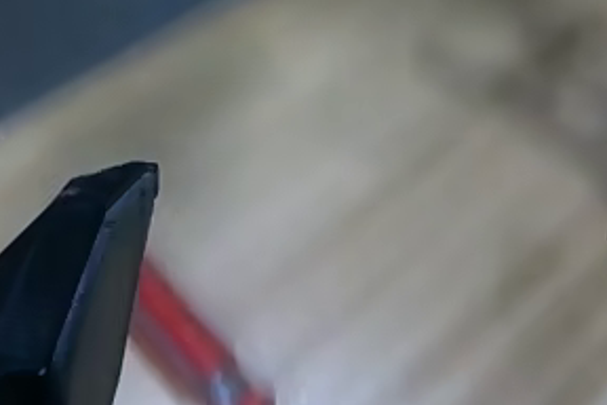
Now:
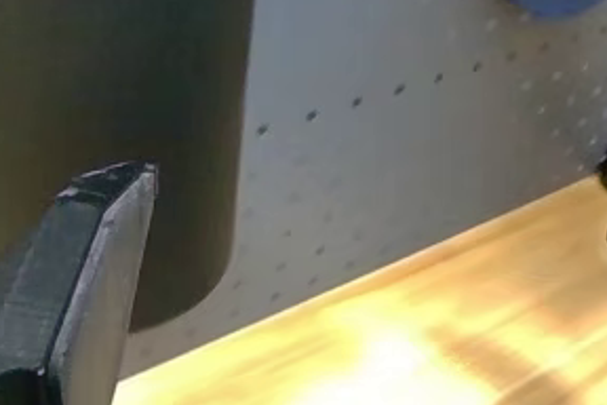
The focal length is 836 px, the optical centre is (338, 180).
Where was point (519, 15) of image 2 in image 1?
out of view
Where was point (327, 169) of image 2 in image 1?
out of view
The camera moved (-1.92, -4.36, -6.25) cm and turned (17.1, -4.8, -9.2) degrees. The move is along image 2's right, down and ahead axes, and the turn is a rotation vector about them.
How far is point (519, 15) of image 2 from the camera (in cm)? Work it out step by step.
Match in image 1: out of view, so can't triangulate
Estimated depth ≈ 39.4 cm
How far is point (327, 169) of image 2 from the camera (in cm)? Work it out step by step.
Match in image 1: out of view, so can't triangulate
Estimated depth ≈ 37.5 cm
